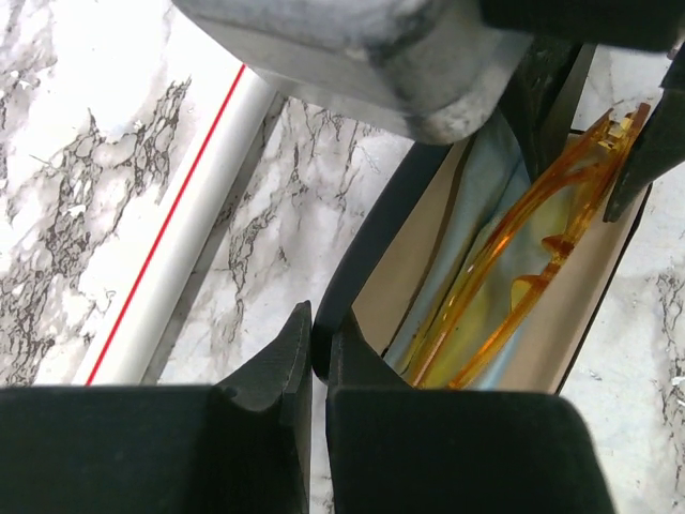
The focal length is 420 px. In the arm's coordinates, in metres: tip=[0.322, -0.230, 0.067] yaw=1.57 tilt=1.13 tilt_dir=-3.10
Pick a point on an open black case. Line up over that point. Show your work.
Open black case: pixel (369, 241)
Spot straight below the gripper: (327, 315)
Gap right in the picture ≈ 0.017 m
Gap up in the picture ≈ 0.016 m
Picture right, in the arm's axes = (cos(yaw), sin(yaw)) = (cos(1.57), sin(1.57)) = (0.001, 1.000)
Picture up, in the arm's axes = (-sin(yaw), cos(yaw)) = (-1.000, 0.001)
Move = gap right * picture right + gap up * picture up = 0.017 * (0.001, 1.000) + 0.016 * (-1.000, 0.001) = (-0.016, 0.017) m
Goal = tip + move = (0.322, -0.230) + (-0.016, 0.017) = (0.306, -0.213) m
Length of the move = sqrt((-0.016)^2 + 0.017^2) = 0.023 m
Lined up before moving (within 0.02 m)? 0.023 >= 0.02, so no
